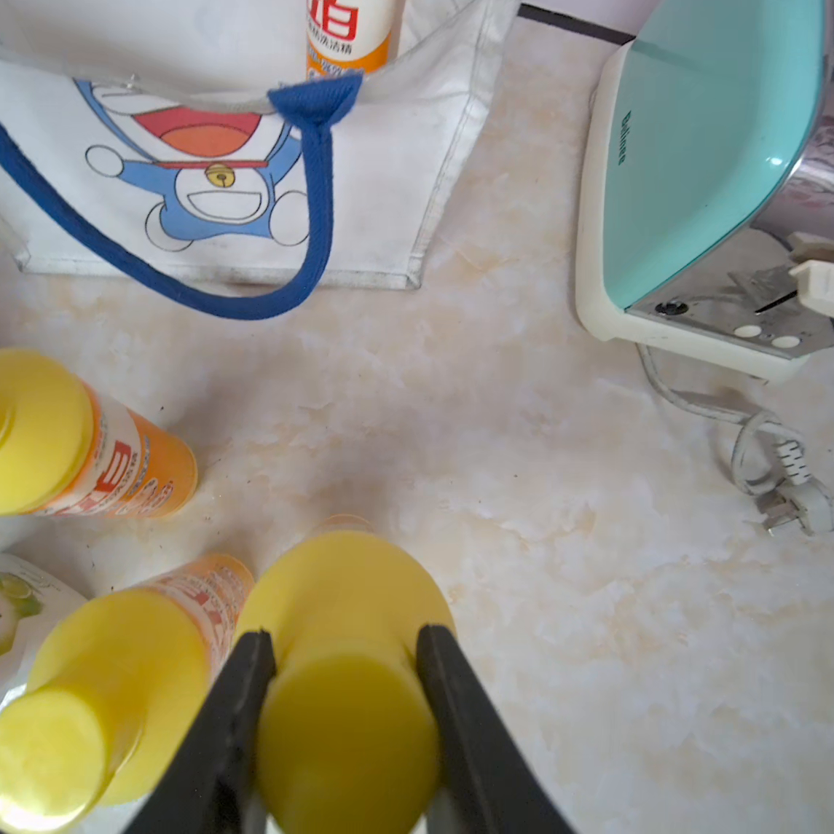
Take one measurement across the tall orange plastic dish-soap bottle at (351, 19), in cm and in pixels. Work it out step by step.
True size ≈ 5.0 cm
Opposite edges: (308, 19), (395, 19)
Size in the image = 395 − 308 = 87 px
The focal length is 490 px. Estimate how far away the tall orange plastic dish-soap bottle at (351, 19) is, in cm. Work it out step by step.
Distance from the camera = focal length × true size ÷ size in the image = 490 × 5.0 ÷ 87 = 28.2 cm
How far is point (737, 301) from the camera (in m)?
0.330
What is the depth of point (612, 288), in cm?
37.3
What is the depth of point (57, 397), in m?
0.165
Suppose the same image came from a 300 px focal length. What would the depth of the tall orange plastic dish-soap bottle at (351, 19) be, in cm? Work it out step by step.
Distance from the camera = focal length × true size ÷ size in the image = 300 × 5.0 ÷ 87 = 17.2 cm
